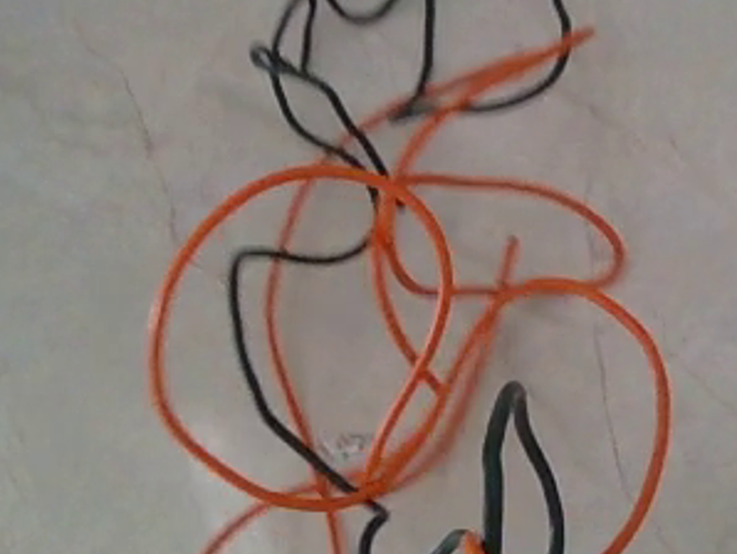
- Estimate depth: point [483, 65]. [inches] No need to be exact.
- 8 inches.
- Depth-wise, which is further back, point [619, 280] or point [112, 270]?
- Point [112, 270].
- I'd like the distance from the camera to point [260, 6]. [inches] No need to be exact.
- 9 inches.
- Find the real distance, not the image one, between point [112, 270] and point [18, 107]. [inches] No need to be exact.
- 2 inches.
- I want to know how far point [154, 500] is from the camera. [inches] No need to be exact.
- 8 inches.
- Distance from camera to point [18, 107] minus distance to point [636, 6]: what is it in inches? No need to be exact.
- 2 inches.
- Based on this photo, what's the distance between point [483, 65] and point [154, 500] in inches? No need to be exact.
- 4 inches.
